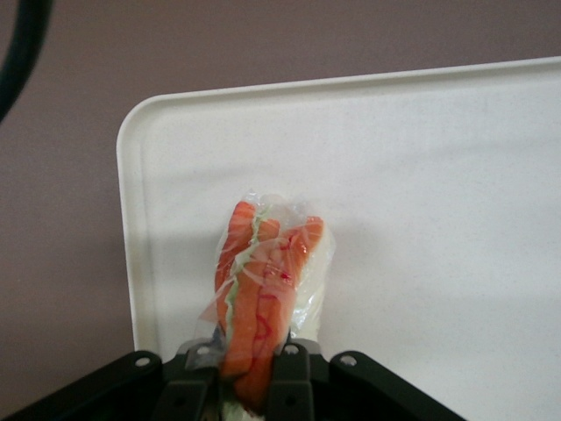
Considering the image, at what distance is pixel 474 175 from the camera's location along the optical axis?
20.9 cm

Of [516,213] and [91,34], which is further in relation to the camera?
[91,34]

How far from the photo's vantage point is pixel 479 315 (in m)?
0.214

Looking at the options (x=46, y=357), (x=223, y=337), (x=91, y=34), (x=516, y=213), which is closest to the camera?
(x=223, y=337)

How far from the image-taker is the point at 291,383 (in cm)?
9.2

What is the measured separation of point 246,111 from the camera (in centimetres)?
22.0

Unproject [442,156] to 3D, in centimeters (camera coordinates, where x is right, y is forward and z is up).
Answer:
(9.9, 21.0, 3.6)

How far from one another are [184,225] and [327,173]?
102mm

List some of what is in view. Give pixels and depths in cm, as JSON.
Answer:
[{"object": "tray", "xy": [437, 175], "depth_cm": 21.1}, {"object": "sandwich", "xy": [263, 289], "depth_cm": 12.9}]

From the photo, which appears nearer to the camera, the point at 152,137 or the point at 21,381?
the point at 152,137

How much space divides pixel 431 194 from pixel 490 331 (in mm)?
95

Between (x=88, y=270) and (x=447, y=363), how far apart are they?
254mm

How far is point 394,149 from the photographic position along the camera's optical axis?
21.2 centimetres

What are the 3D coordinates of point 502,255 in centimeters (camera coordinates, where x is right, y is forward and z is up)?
(13.7, 21.0, -2.5)

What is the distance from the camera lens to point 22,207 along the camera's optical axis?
0.245m

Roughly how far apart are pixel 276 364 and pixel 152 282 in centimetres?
15.5

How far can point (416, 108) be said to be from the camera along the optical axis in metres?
0.209

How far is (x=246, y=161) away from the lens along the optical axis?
223 millimetres
